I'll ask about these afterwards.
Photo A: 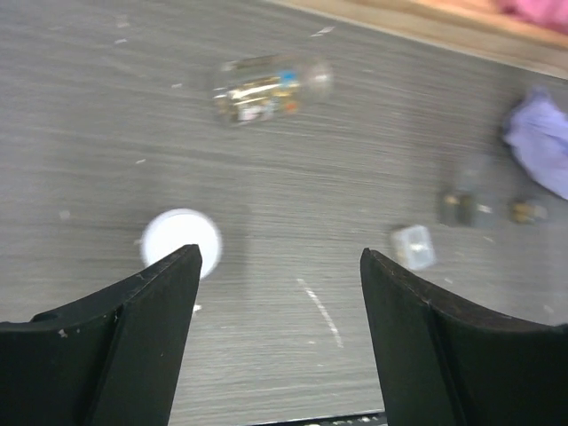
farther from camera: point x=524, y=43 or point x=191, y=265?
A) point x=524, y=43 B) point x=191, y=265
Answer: A
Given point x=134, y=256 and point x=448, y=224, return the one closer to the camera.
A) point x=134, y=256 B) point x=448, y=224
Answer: A
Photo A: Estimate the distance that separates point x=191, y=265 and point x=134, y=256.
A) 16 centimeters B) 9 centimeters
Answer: A
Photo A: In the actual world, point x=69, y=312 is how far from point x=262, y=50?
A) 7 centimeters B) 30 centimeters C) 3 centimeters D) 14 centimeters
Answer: B
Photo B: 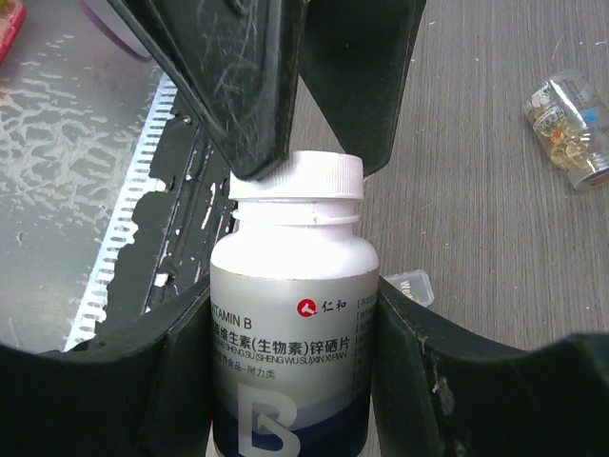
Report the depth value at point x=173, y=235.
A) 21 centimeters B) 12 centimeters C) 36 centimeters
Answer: C
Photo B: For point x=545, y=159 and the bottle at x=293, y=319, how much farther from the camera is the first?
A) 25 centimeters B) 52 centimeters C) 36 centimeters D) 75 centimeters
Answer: A
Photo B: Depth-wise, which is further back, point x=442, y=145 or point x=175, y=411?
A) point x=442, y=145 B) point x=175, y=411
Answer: A
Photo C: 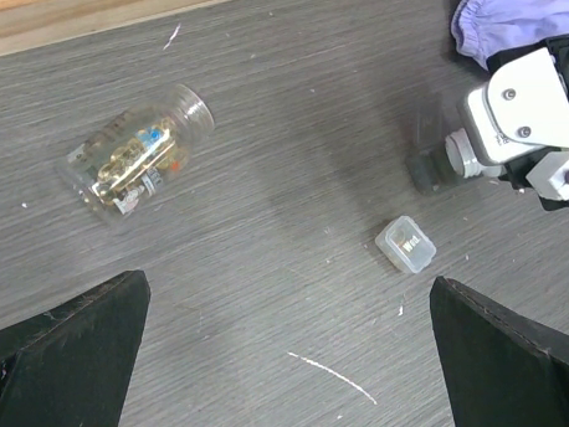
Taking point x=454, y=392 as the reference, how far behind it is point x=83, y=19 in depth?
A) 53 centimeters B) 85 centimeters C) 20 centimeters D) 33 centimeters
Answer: C
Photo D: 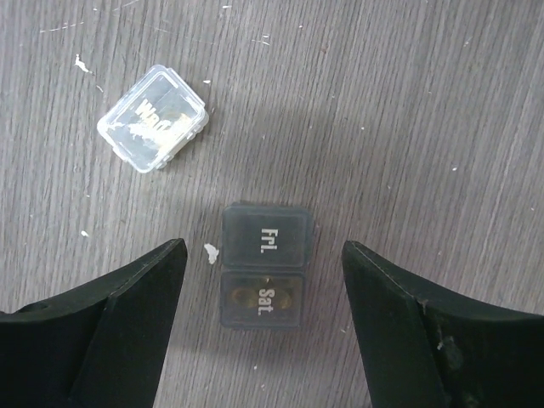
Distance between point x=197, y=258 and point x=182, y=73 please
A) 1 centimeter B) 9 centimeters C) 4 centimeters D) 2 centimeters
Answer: B
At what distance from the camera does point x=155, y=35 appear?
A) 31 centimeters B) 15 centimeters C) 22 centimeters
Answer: B
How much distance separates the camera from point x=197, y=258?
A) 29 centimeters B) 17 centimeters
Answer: B
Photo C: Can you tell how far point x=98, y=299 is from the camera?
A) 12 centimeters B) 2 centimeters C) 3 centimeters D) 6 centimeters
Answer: A
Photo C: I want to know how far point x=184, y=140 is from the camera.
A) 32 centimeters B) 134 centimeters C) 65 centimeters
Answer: A
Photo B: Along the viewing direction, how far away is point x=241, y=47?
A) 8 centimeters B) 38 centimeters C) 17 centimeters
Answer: A
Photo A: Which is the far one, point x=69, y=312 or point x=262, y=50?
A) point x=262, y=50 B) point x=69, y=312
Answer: A
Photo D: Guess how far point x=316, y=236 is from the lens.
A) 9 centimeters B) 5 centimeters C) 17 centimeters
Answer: C
